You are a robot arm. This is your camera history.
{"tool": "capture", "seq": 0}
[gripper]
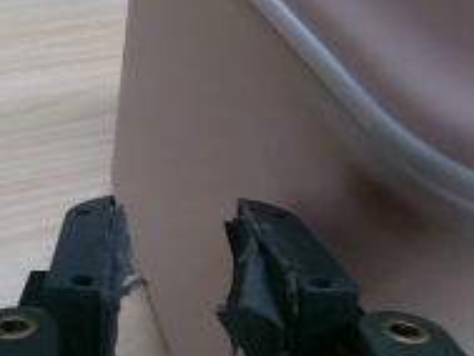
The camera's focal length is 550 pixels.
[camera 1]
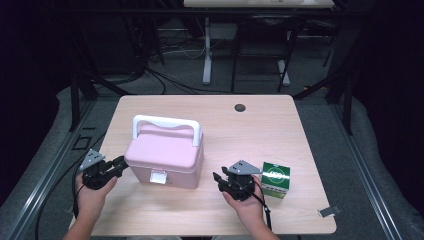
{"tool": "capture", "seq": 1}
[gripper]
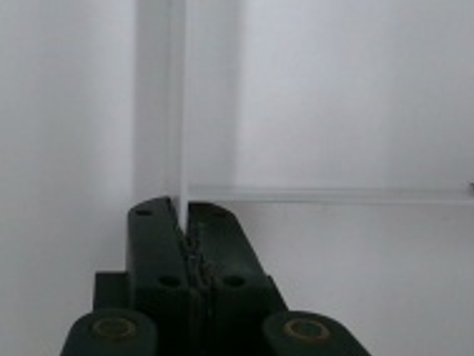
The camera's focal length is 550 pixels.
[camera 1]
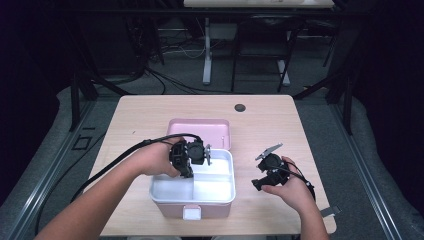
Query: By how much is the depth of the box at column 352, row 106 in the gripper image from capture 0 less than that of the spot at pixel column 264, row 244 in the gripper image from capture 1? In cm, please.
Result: 9.5
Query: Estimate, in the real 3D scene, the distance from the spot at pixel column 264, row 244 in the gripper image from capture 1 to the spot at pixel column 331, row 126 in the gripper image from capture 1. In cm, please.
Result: 4.3
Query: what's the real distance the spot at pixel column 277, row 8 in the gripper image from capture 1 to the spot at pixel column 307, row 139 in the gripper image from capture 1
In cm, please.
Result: 4.1
